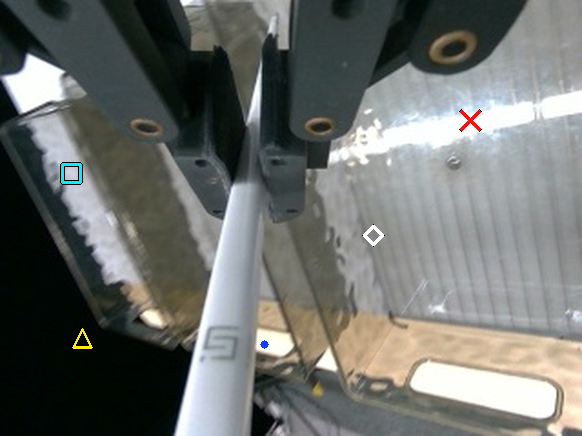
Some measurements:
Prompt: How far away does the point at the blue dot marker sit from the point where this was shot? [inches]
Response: 14.2 in

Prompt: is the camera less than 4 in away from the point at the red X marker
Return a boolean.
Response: false

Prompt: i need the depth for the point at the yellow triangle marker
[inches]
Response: 45.8 in

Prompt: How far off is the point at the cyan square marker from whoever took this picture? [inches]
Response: 18.6 in

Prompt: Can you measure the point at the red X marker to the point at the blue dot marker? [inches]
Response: 10.0 in

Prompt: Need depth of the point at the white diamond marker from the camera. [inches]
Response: 11.4 in

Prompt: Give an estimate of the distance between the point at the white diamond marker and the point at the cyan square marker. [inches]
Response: 14.9 in

